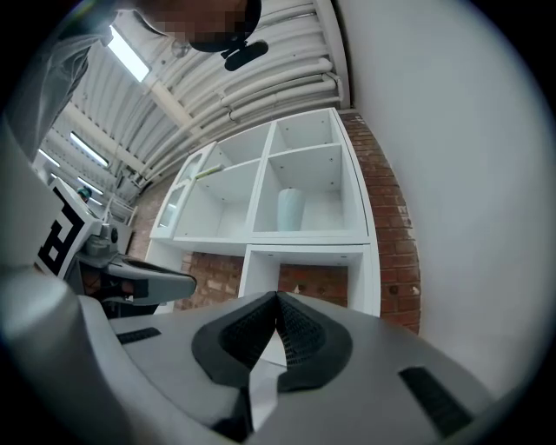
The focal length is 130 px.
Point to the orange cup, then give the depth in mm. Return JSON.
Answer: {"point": null, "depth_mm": null}
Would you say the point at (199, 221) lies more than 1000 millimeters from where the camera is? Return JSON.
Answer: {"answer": false}
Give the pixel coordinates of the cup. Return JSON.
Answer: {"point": [291, 208]}
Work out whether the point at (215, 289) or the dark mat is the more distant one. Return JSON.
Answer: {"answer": null}
